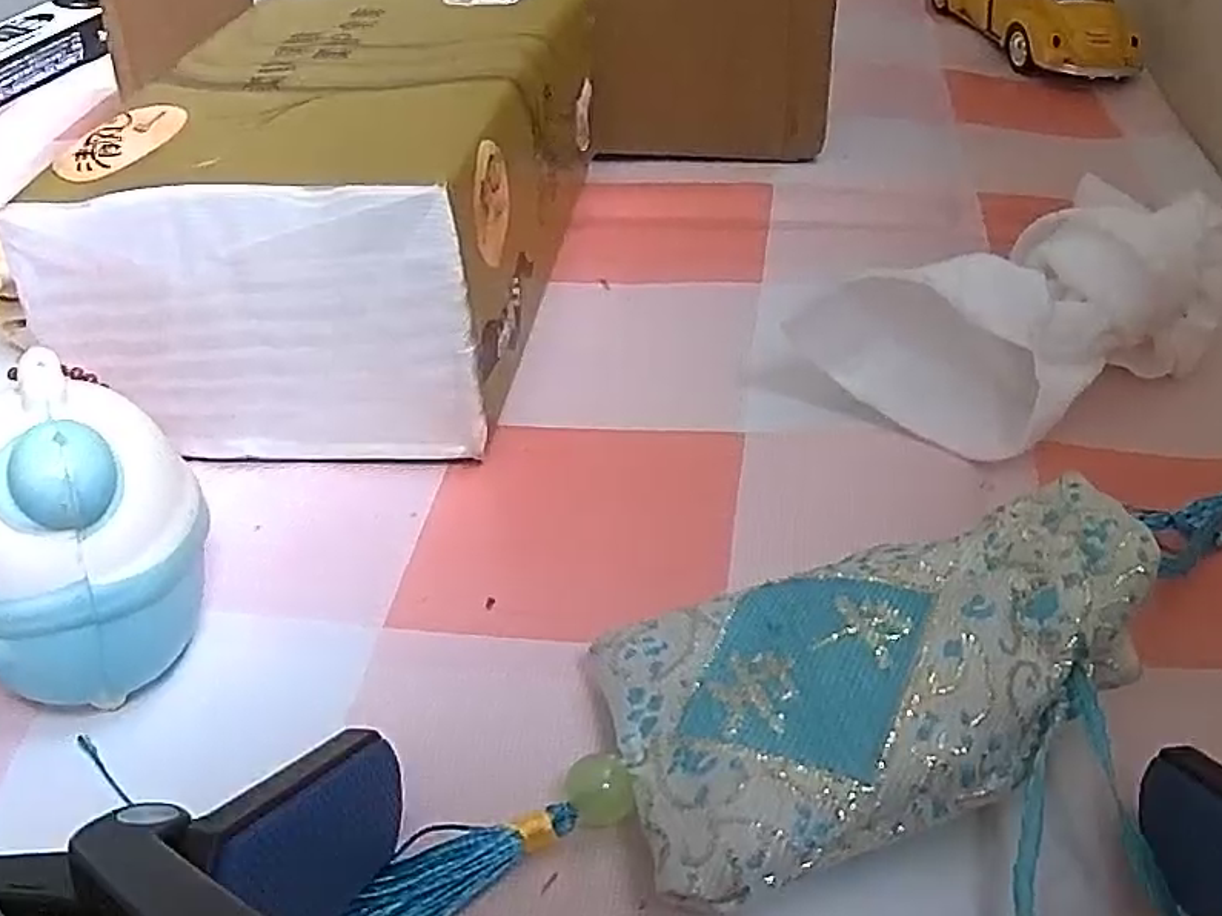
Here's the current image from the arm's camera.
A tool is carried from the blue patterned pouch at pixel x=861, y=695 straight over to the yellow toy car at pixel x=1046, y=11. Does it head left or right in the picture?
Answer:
Right
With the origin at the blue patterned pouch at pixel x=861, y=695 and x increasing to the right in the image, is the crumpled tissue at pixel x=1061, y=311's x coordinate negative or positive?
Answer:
Positive
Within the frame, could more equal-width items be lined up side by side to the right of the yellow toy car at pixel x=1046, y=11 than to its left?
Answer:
No
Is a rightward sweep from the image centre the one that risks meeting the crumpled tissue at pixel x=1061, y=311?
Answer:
Yes
